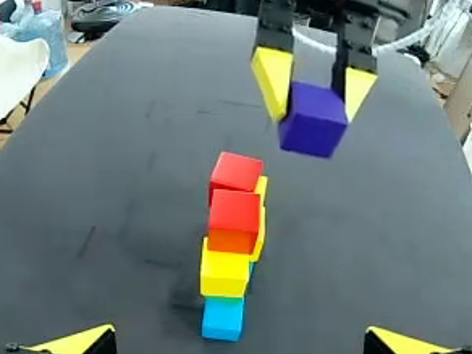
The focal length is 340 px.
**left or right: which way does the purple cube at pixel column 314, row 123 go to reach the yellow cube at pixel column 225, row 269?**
left

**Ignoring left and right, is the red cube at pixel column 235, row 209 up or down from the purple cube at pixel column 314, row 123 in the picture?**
down

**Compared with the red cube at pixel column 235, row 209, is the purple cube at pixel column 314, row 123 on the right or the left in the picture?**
right

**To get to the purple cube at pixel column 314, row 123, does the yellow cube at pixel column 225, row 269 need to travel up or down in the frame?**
up

